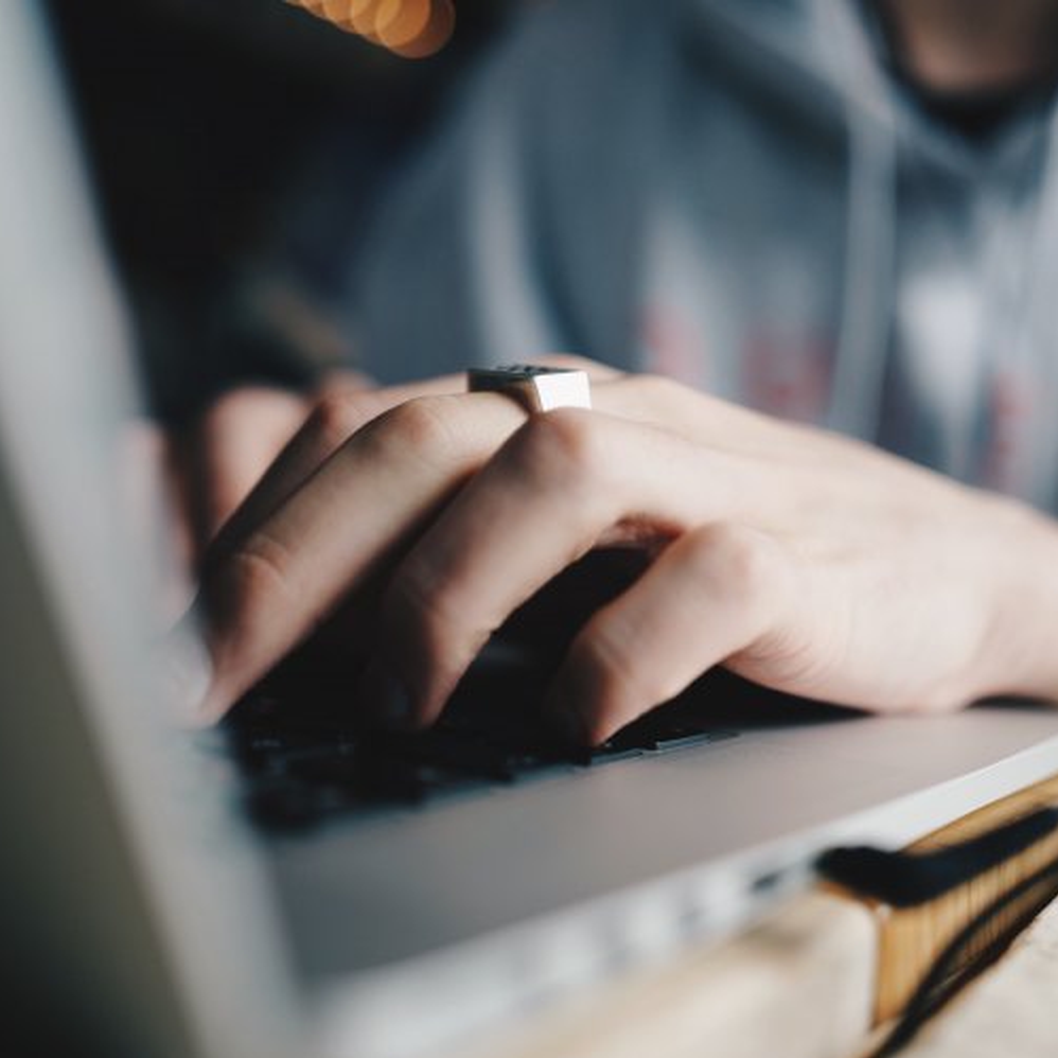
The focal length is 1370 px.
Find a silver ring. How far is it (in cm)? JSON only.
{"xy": [533, 386], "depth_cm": 24.5}
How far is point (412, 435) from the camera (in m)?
0.23
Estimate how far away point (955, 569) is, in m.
0.27
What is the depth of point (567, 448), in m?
0.21
